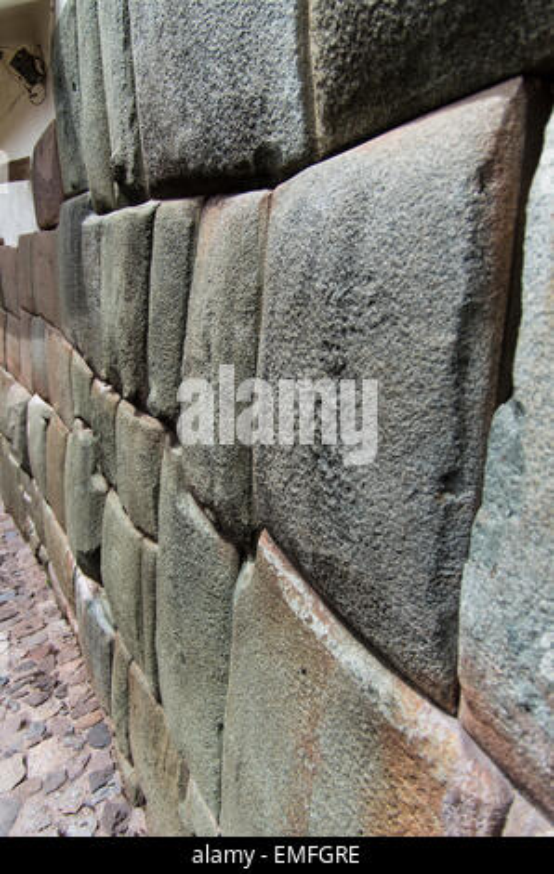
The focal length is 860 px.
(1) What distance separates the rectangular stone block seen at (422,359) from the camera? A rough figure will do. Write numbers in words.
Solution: One hundred forty-seven centimetres
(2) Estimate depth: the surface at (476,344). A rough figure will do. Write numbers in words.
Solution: One hundred forty-one centimetres
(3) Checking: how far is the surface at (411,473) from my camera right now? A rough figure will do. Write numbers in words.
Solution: One hundred fifty-three centimetres
